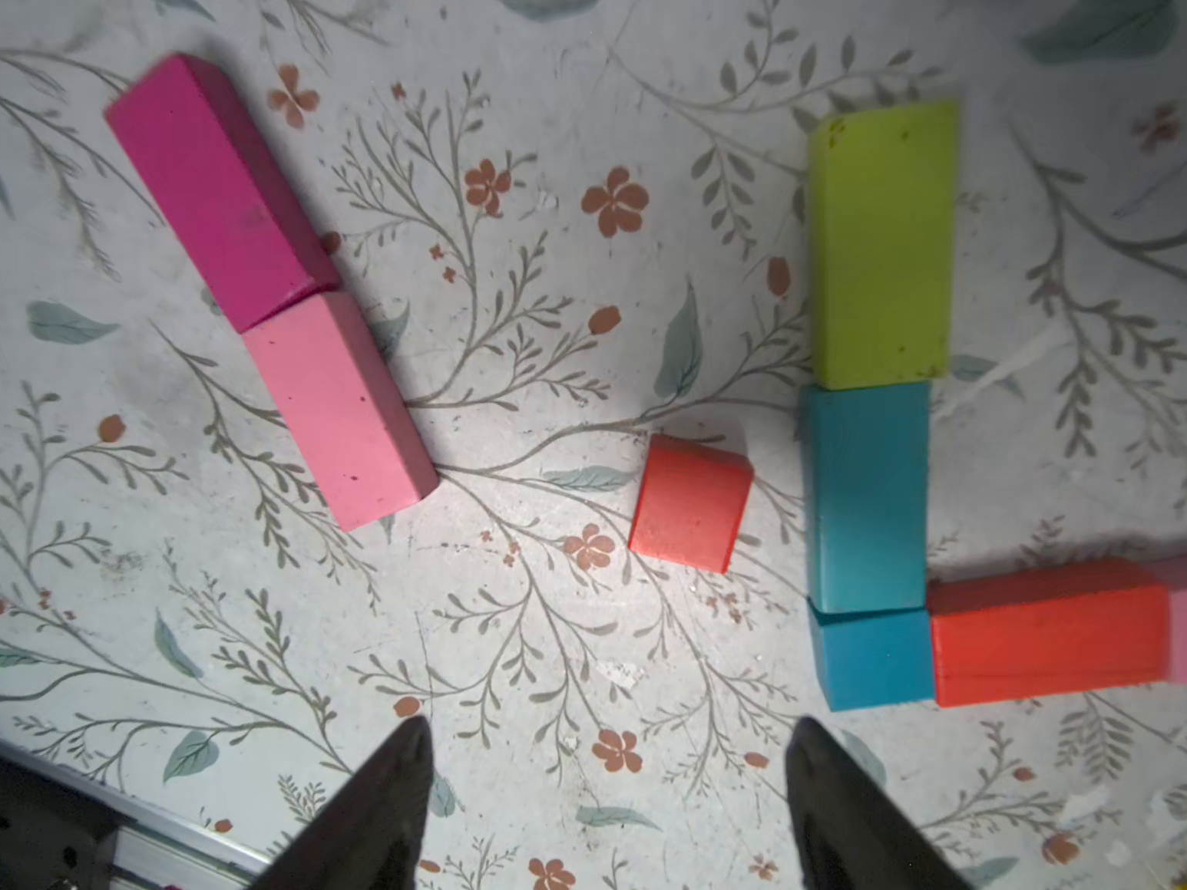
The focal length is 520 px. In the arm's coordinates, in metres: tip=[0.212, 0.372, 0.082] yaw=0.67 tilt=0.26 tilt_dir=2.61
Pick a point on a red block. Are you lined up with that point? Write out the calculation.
Red block: at (698, 481)
Going straight down, the gripper lands at: (641, 567)
Offset right in the image ≈ 0.016 m
Offset up in the image ≈ 0.032 m
Image right, in the arm's axes = (cos(yaw), sin(yaw)) = (cos(0.67), sin(0.67)) = (0.784, 0.621)
Image up, in the arm's axes = (-sin(yaw), cos(yaw)) = (-0.621, 0.784)
Move = offset right × image right + offset up × image up = 0.016 × (0.784, 0.621) + 0.032 × (-0.621, 0.784) = (-0.007, 0.035) m
Goal = tip + move = (0.212, 0.372) + (-0.007, 0.035) = (0.205, 0.407) m
Distance to move = √((-0.007)² + 0.035²) = 0.036 m
Lined up (within 0.02 m)? 0.036 ≥ 0.02, so no
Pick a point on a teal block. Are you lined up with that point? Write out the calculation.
Teal block: at (867, 430)
Going straight down, the gripper lands at: (641, 567)
Offset right in the image ≈ 0.059 m
Offset up in the image ≈ 0.046 m
Image right, in the arm's axes = (cos(yaw), sin(yaw)) = (cos(0.67), sin(0.67)) = (0.784, 0.621)
Image up, in the arm's axes = (-sin(yaw), cos(yaw)) = (-0.621, 0.784)
Move = offset right × image right + offset up × image up = 0.059 × (0.784, 0.621) + 0.046 × (-0.621, 0.784) = (0.018, 0.073) m
Goal = tip + move = (0.212, 0.372) + (0.018, 0.073) = (0.230, 0.445) m
Distance to move = √(0.018² + 0.073²) = 0.075 m
Lined up (within 0.02 m)? 0.075 ≥ 0.02, so no
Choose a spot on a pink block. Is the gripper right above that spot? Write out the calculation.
Pink block: at (335, 391)
Going straight down, the gripper lands at: (641, 567)
Offset right in the image ≈ -0.085 m
Offset up in the image ≈ 0.053 m
Image right, in the arm's axes = (cos(yaw), sin(yaw)) = (cos(0.67), sin(0.67)) = (0.784, 0.621)
Image up, in the arm's axes = (-sin(yaw), cos(yaw)) = (-0.621, 0.784)
Move = offset right × image right + offset up × image up = -0.085 × (0.784, 0.621) + 0.053 × (-0.621, 0.784) = (-0.100, -0.011) m
Goal = tip + move = (0.212, 0.372) + (-0.100, -0.011) = (0.112, 0.361) m
Distance to move = √((-0.100)² + (-0.011)²) = 0.101 m
Lined up (within 0.02 m)? 0.101 ≥ 0.02, so no
